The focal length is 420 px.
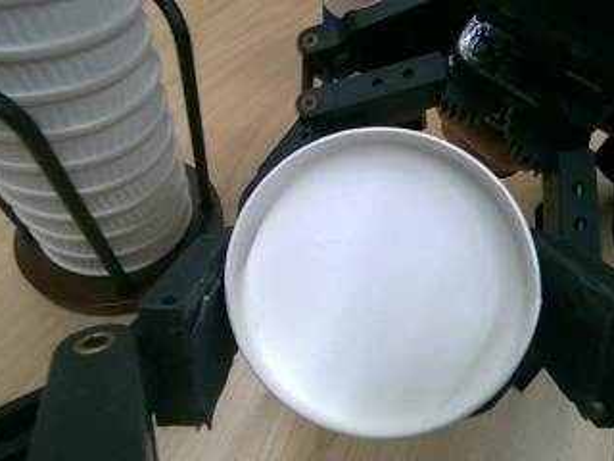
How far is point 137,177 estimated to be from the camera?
0.178m

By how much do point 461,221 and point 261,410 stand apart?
155mm

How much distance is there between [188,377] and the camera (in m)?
0.070

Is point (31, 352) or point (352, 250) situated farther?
point (31, 352)

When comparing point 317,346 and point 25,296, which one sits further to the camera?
point 25,296

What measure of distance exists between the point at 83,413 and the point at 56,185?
118mm

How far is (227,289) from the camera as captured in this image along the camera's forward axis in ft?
0.245

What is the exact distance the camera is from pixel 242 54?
14.48 inches

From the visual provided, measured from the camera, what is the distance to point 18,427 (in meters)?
0.061

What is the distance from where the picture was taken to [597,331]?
6.5 cm

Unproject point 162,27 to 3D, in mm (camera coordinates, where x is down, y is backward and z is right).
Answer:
(-183, -381, -130)

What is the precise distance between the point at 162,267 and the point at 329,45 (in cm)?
14.3

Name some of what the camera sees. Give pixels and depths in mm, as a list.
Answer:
- cup (384, 283): 73 mm

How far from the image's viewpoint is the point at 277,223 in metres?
0.077

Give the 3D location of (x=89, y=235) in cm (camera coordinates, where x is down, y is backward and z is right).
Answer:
(0.2, -17.1, -8.7)

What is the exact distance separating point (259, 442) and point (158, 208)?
0.381 ft

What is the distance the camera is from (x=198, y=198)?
247mm

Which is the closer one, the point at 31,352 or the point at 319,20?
the point at 31,352
